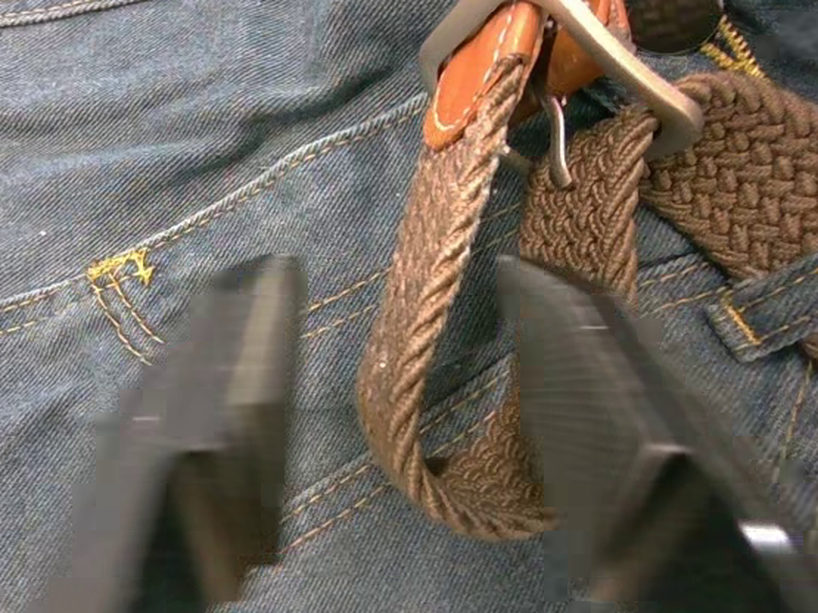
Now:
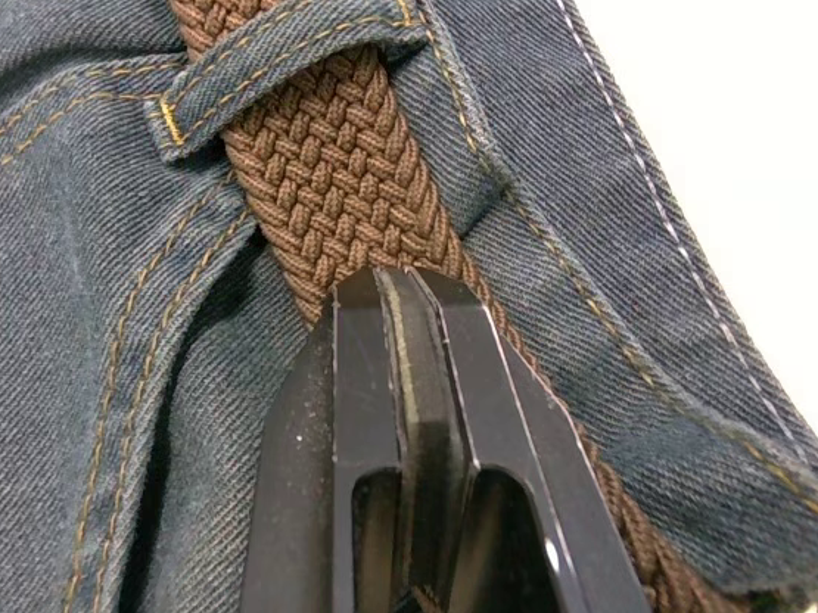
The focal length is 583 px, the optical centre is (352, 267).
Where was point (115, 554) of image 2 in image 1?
out of view
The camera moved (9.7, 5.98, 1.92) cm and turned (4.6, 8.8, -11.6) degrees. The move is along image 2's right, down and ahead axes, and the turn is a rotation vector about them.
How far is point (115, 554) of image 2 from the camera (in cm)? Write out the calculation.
Match in image 1: out of view, so can't triangulate
Depth ≈ 8.1 cm
